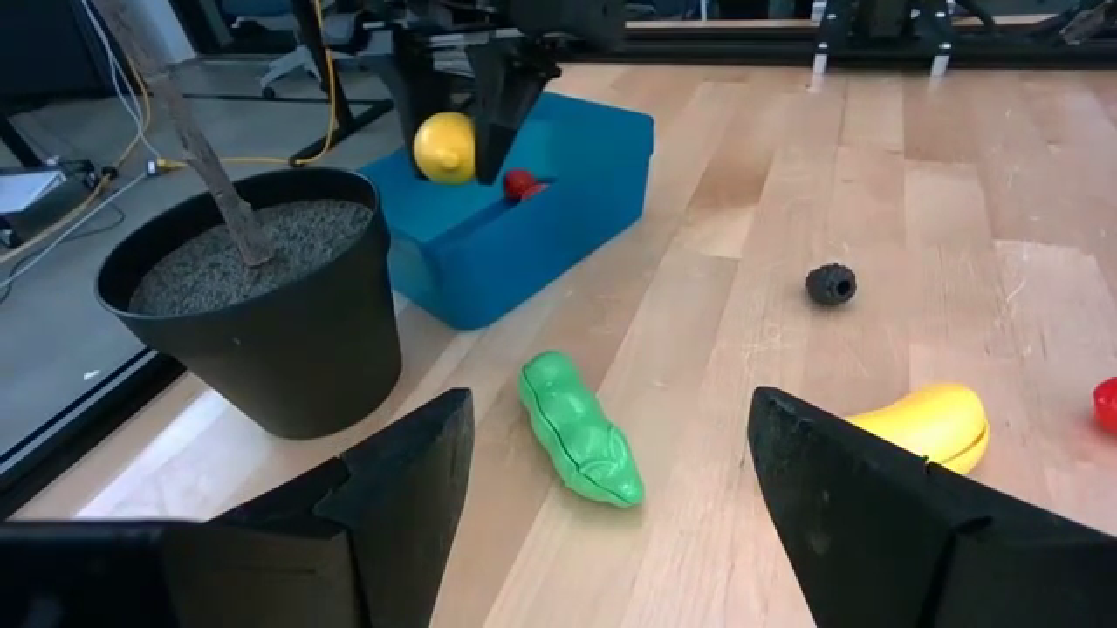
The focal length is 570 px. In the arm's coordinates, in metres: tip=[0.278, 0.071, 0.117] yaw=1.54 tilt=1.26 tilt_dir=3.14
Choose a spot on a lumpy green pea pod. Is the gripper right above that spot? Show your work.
Lumpy green pea pod: pixel (583, 442)
Going straight down, the gripper lands: below the picture
Error right in the picture ~ -0.012 m
Error up in the picture ~ 0.076 m
Picture right, in the arm's axes = (cos(yaw), sin(yaw)) = (cos(1.54), sin(1.54)) = (0.031, 1.000)
Picture up, in the arm's axes = (-sin(yaw), cos(yaw)) = (-1.000, 0.031)
Move = error right * picture right + error up * picture up = -0.012 * (0.031, 1.000) + 0.076 * (-1.000, 0.031) = (-0.076, -0.010) m
New position = tip + move = (0.278, 0.071) + (-0.076, -0.010) = (0.202, 0.061) m
Distance to move = sqrt((-0.076)**2 + (-0.010)**2) = 0.077 m
Lined up (within 0.02 m)? 0.077 >= 0.02, so no
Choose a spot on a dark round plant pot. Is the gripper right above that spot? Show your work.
Dark round plant pot: pixel (292, 349)
Going straight down, the gripper lands: below the picture
Error right in the picture ~ -0.129 m
Error up in the picture ~ 0.102 m
Picture right, in the arm's axes = (cos(yaw), sin(yaw)) = (cos(1.54), sin(1.54)) = (0.031, 1.000)
Picture up, in the arm's axes = (-sin(yaw), cos(yaw)) = (-1.000, 0.031)
Move = error right * picture right + error up * picture up = -0.129 * (0.031, 1.000) + 0.102 * (-1.000, 0.031) = (-0.106, -0.126) m
New position = tip + move = (0.278, 0.071) + (-0.106, -0.126) = (0.172, -0.055) m
Distance to move = sqrt((-0.106)**2 + (-0.126)**2) = 0.165 m
Lined up (within 0.02 m)? 0.165 >= 0.02, so no
